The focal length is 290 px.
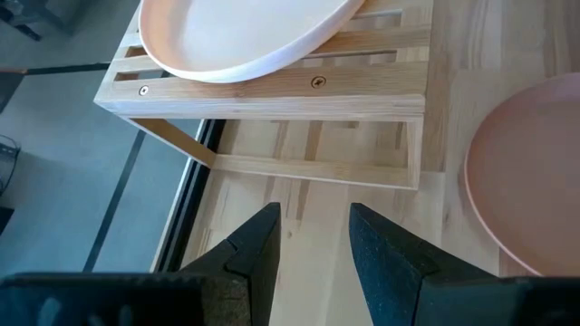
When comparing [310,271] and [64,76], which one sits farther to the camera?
[64,76]

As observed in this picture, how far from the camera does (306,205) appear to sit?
1.056 feet

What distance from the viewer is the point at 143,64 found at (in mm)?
234

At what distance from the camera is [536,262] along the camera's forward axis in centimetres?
23.2

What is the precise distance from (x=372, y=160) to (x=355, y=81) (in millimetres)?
171

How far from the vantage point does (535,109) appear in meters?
0.273

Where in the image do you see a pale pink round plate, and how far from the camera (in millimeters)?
[236,33], 206 millimeters

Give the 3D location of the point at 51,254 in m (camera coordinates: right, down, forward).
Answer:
(-1.401, 0.516, 1.689)

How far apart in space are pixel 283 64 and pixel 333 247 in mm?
196

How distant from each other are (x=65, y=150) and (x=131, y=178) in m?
0.769

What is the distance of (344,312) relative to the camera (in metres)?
0.270

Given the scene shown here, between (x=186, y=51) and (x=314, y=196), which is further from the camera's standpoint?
(x=314, y=196)

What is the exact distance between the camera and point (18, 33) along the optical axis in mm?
3108

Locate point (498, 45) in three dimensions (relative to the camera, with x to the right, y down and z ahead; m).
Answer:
(0.220, -0.127, 0.308)

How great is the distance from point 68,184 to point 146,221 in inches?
31.14

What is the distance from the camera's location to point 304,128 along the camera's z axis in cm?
36.0

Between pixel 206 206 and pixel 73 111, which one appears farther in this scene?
pixel 73 111

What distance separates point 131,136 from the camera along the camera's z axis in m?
1.804
